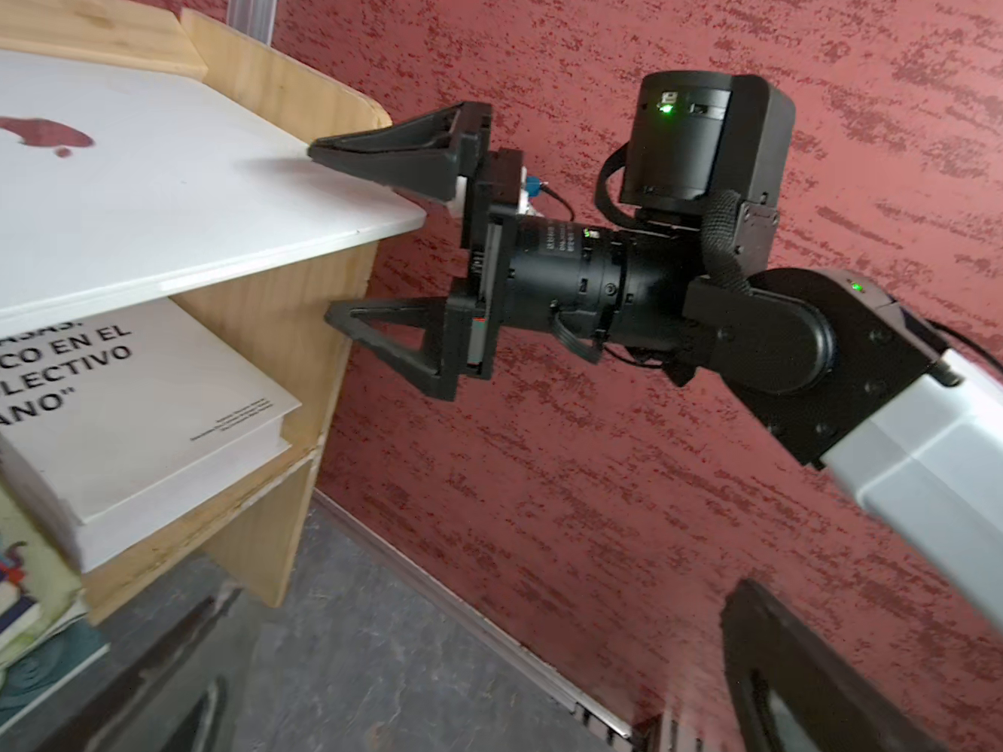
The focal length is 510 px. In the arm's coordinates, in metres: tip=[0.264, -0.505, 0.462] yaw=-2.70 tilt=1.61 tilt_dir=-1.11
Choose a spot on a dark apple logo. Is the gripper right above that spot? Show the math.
Dark apple logo: pixel (41, 133)
Spot straight below the gripper: (437, 706)
Gap right in the image ≈ -0.203 m
Gap up in the image ≈ 0.167 m
Image right, in the arm's axes = (cos(yaw), sin(yaw)) = (cos(-2.70), sin(-2.70)) = (-0.904, -0.427)
Image up, in the arm's axes = (-sin(yaw), cos(yaw)) = (0.427, -0.904)
Move = gap right × image right + gap up × image up = -0.203 × (-0.904, -0.427) + 0.167 × (0.427, -0.904) = (0.255, -0.064) m
Target = tip + move = (0.264, -0.505) + (0.255, -0.064) = (0.519, -0.569) m
Length of the move = √(0.255² + (-0.064)²) = 0.263 m
Lined up (within 0.02 m)? 0.263 ≥ 0.02, so no
